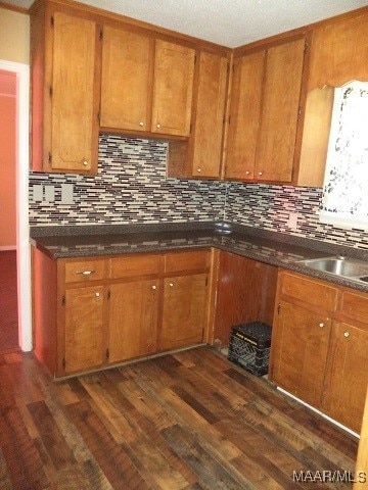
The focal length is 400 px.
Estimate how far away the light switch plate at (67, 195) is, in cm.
300.6
